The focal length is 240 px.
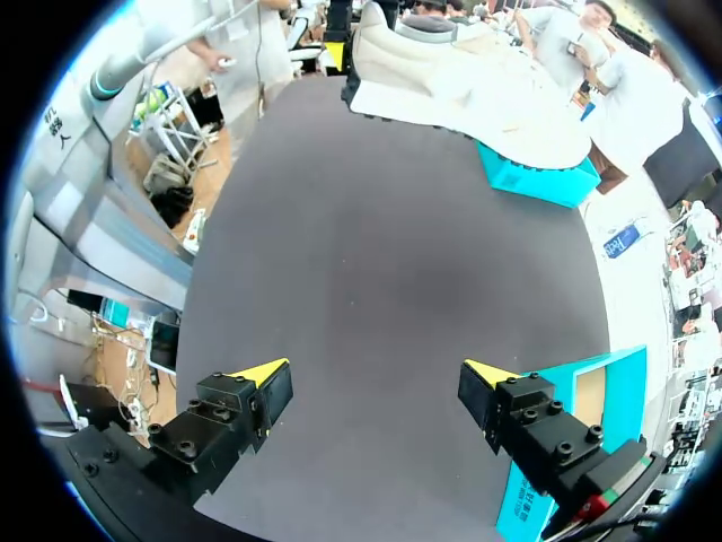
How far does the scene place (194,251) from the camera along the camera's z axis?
811 mm

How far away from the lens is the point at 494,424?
0.069 metres

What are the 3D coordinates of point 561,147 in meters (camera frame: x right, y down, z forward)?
(0.180, -0.127, 0.152)

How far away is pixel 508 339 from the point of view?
0.367 metres

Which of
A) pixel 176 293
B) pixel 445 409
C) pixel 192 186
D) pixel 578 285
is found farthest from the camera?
pixel 192 186

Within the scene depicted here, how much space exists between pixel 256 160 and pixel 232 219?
0.181 meters

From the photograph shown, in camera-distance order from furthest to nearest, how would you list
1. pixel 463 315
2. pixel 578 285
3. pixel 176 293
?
pixel 176 293, pixel 578 285, pixel 463 315

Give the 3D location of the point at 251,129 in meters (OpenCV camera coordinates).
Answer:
(-0.581, -0.686, 0.826)

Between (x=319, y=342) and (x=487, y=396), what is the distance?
31.4 centimetres

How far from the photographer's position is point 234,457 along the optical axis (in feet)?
0.162

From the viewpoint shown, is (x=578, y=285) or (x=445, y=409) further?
(x=578, y=285)

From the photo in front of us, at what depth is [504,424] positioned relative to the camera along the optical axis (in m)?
0.062

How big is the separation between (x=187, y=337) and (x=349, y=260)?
0.356 metres

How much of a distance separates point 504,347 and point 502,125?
13.68 inches

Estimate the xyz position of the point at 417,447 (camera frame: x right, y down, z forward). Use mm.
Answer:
(65, 270, 304)

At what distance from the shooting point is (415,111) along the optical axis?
0.176 metres

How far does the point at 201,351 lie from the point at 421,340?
39.8 centimetres

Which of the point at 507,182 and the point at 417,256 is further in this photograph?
the point at 507,182

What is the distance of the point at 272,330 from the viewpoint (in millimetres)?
360

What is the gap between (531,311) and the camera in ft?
1.266

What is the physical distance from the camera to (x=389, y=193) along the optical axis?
460mm

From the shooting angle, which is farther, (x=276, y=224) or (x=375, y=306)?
(x=276, y=224)

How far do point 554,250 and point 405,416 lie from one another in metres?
0.475
